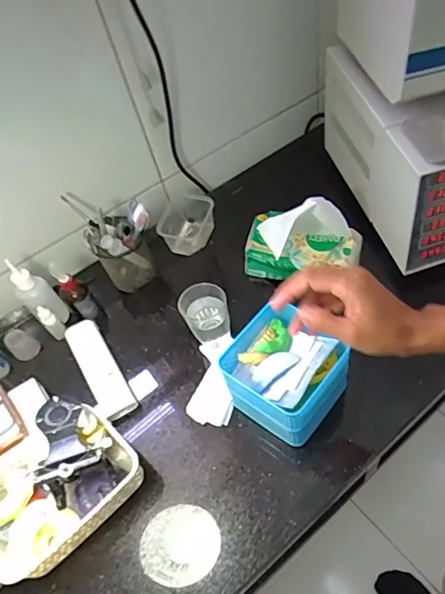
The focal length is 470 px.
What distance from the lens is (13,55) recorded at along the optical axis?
3.066 ft

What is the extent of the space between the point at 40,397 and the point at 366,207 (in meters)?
0.615

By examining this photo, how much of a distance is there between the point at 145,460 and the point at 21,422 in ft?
0.569

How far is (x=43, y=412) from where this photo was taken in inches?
24.28

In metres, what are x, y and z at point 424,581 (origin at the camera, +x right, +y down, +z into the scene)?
(0.534, 0.757, 1.089)

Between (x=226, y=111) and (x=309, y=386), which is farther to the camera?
(x=226, y=111)

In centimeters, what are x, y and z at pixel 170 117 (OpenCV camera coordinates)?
(-7.4, -29.4, 87.0)

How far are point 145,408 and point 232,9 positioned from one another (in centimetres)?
83.9

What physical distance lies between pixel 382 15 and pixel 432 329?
0.501 meters

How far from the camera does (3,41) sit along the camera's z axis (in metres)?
0.921

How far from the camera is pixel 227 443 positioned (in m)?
0.650

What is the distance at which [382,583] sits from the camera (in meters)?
1.082

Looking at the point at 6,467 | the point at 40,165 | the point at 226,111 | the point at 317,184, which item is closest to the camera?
the point at 6,467

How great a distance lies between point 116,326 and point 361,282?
58.8cm

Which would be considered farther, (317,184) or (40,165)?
(40,165)

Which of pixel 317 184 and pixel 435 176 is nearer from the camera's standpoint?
pixel 435 176

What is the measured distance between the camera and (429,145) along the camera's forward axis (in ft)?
2.110

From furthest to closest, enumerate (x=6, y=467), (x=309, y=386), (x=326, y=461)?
(x=326, y=461)
(x=6, y=467)
(x=309, y=386)

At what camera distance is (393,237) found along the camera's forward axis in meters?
0.765

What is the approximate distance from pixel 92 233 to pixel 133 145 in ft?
1.035

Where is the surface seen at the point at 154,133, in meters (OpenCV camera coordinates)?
(-0.100, -0.267, 0.871)

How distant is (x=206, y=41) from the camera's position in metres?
1.150

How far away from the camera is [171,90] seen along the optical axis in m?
0.836
